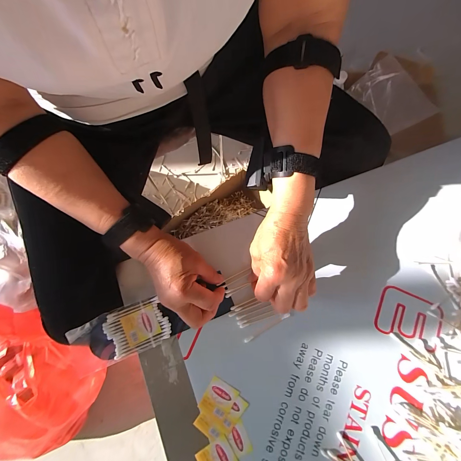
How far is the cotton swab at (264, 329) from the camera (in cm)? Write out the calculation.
Endpoints: (243, 341), (287, 313)
Actual size ~ 7.4 cm
Apparent size = sqrt((287 - 243)**2 + (341 - 313)**2) = 52 px
Focal length ~ 230 px
Distance from the camera = focal length * actual size / apparent size = 230 * 7.4 / 52 = 32.7 cm
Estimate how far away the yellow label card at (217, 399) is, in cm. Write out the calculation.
Endpoints: (223, 380), (205, 415)
Actual size ~ 5.1 cm
Apparent size = sqrt((223 - 205)**2 + (415 - 380)**2) = 39 px
Distance from the camera = focal length * actual size / apparent size = 230 * 5.1 / 39 = 30.1 cm
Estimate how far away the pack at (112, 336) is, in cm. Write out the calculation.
Endpoints: (69, 341), (158, 303)
Actual size ~ 13.1 cm
Apparent size = sqrt((158 - 69)**2 + (341 - 303)**2) = 97 px
Distance from the camera = focal length * actual size / apparent size = 230 * 13.1 / 97 = 31.1 cm
